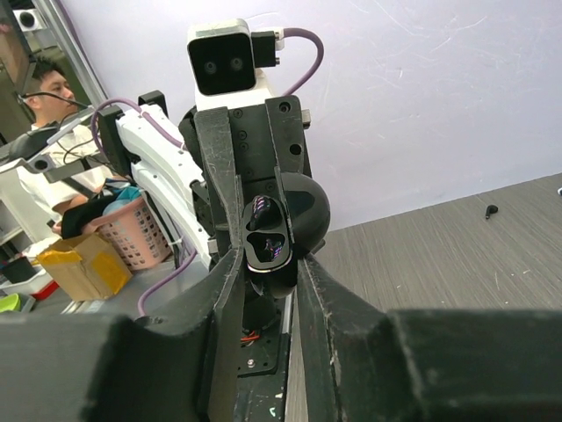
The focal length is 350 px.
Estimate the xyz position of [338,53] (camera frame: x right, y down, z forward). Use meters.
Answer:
(0.114, -0.295, 0.627)

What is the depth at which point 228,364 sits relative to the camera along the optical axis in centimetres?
9.4

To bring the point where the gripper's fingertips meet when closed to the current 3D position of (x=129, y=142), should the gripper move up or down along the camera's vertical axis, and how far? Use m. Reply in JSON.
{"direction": "up", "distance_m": 0.116}

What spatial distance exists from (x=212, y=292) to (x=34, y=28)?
0.772 m

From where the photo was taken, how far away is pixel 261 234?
5.70 inches

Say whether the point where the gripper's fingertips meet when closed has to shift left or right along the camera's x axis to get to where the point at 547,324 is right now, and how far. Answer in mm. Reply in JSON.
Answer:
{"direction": "right", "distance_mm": 28}

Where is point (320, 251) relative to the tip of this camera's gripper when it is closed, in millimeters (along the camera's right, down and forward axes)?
(90, 55, 530)

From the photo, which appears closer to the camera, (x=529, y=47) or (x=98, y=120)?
(x=98, y=120)

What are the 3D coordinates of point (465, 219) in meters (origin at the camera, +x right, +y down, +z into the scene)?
(0.335, 0.008, 0.606)

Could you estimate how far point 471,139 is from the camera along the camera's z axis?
0.674 meters

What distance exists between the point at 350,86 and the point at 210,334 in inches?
25.92

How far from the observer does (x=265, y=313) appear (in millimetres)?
513

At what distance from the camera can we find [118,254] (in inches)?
32.40

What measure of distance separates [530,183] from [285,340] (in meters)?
0.538

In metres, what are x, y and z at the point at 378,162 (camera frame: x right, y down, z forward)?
(0.210, -0.109, 0.710)

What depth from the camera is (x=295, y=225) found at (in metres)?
0.130

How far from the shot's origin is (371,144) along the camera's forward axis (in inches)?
27.39

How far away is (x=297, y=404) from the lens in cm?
40.2

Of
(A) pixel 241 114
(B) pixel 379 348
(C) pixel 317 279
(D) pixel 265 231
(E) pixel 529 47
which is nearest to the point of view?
(B) pixel 379 348

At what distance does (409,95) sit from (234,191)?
1.892 ft

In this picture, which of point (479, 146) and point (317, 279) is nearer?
point (317, 279)

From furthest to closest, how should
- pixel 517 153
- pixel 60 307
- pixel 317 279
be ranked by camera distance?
pixel 60 307 > pixel 517 153 > pixel 317 279

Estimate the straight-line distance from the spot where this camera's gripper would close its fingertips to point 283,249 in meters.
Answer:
0.016

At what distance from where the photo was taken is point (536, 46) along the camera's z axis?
1.948ft

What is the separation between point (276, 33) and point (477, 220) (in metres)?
0.514

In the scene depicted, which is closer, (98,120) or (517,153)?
(98,120)

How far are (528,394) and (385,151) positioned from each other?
0.714m
